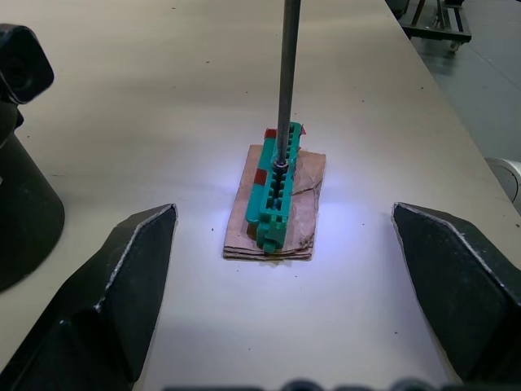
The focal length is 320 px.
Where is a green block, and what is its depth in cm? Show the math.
Position in the image: (269, 209)
Edge pixels: (256, 183), (292, 189)
Size in the image = sqrt((292 - 256)**2 + (189 - 183)**2) = 36 px
Real size ~ 1.1 cm
Distance = focal length * real size / size in the image = 320 * 1.1 / 36 = 9.8 cm
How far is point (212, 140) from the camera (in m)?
0.128
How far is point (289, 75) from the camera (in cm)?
7.3
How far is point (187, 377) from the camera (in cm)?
7.6
